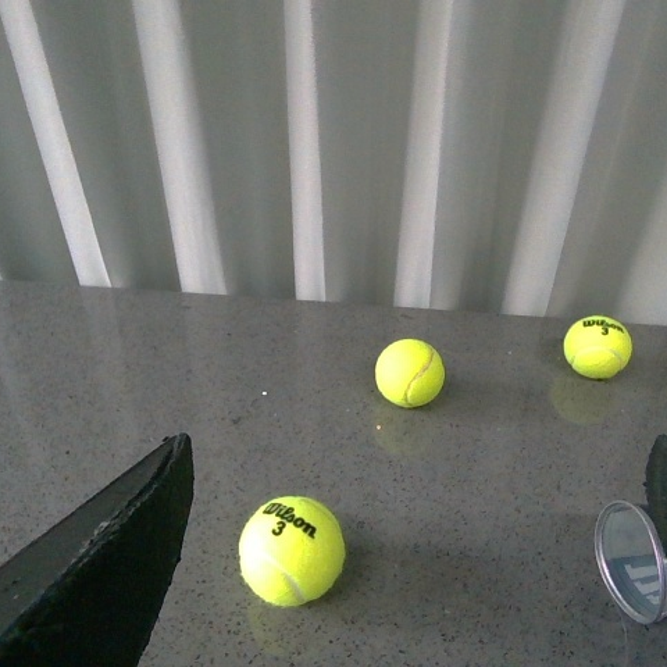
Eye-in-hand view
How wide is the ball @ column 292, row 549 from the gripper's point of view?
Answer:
67mm
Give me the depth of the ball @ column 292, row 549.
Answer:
336mm
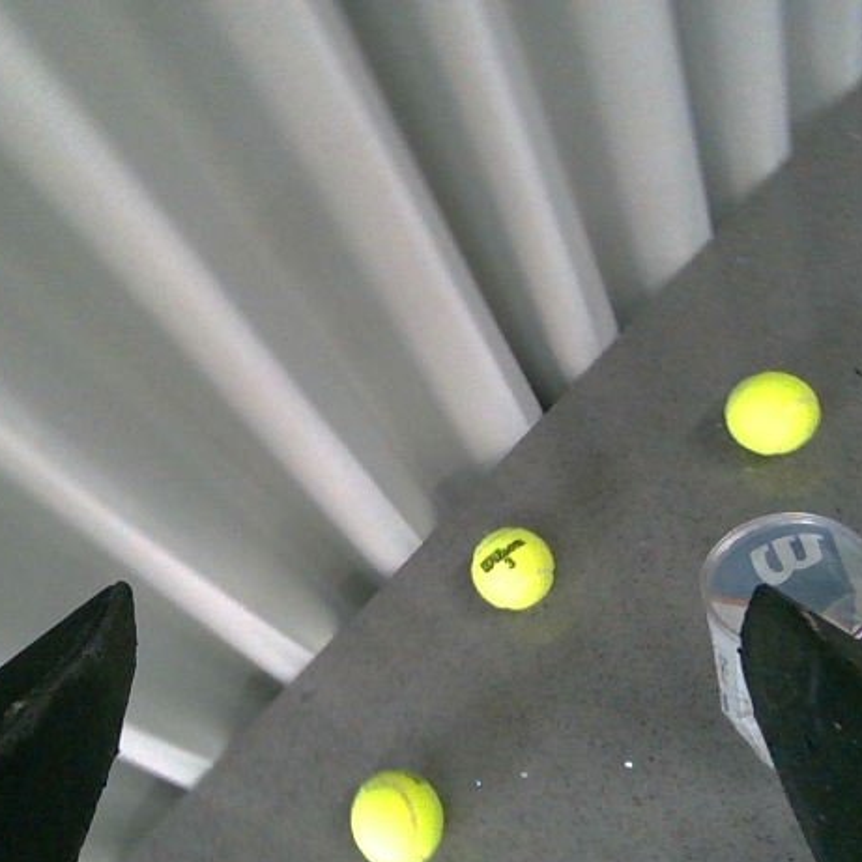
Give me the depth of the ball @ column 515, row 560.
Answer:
616mm
